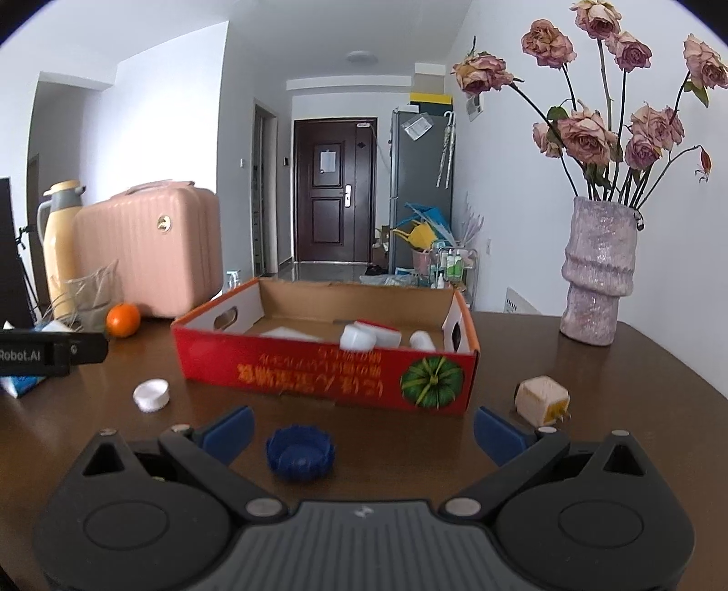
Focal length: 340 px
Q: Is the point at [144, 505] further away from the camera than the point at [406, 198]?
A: no
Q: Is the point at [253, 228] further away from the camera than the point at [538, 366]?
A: yes
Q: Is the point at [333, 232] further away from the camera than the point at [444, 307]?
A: yes
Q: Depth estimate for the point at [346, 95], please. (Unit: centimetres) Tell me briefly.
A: 387 cm.
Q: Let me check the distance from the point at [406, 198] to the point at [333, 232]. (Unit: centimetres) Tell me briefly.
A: Best guess: 200 cm.
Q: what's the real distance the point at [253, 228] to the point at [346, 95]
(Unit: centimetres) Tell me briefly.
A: Around 238 cm, point to point.
